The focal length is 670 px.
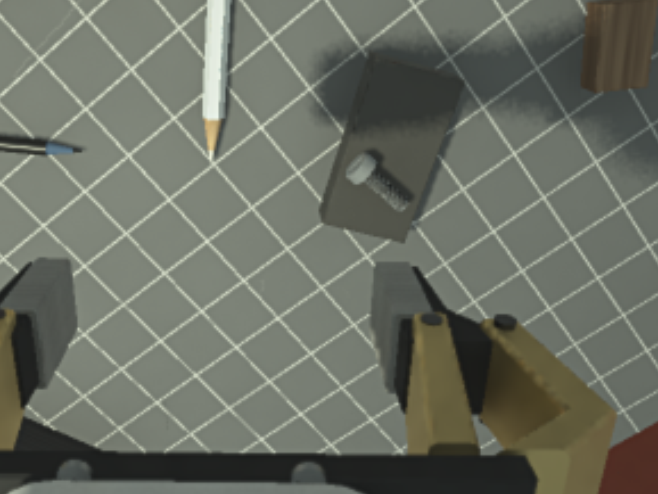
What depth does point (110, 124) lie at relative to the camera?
32.9cm

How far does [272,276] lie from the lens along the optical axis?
375 millimetres

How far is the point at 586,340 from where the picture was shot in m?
0.415

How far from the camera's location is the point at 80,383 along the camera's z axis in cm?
39.2

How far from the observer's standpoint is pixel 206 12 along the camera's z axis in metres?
0.312

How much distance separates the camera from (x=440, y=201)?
367 millimetres

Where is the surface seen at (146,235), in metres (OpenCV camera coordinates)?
(-0.099, -0.006, 0.356)

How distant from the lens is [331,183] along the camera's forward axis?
34.4cm

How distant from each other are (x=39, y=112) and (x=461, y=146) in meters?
0.217

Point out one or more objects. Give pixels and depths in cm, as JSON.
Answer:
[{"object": "bolt", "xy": [376, 180], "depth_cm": 32.5}, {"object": "box", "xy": [397, 142], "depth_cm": 32.9}]

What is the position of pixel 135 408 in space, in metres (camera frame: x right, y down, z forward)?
(-0.119, 0.099, 0.403)

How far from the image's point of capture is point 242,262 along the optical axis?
370mm
